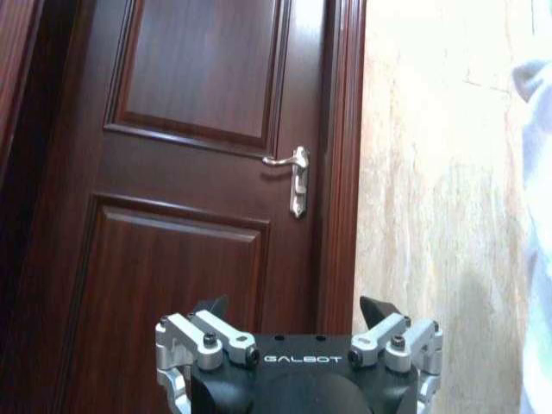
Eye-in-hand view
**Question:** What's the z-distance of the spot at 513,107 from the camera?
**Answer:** approx. 771 mm

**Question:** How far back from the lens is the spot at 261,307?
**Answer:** approx. 712 mm

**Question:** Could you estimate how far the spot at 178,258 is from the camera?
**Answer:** approx. 702 mm

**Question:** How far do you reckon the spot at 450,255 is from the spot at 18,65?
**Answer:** approx. 1039 mm

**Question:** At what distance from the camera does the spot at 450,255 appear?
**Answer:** approx. 680 mm

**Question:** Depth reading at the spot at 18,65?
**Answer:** approx. 604 mm

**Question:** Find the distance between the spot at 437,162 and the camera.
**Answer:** approx. 714 mm

